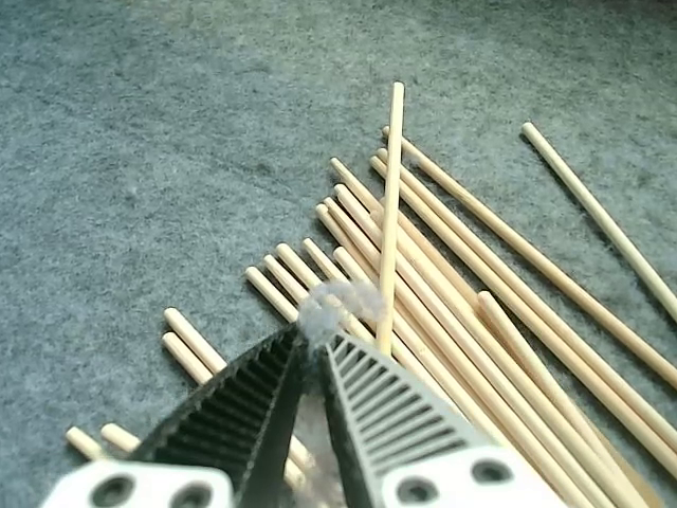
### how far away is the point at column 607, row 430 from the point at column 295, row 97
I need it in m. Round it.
It comes to 0.20 m.

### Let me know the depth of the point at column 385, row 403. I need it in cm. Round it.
Somewhere near 10 cm.

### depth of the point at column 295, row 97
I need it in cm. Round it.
The depth is 25 cm.

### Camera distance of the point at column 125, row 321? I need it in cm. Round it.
The camera is 18 cm from the point at column 125, row 321.

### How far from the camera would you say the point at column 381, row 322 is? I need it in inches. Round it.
Somewhere near 7 in.

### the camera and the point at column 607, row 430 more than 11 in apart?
no

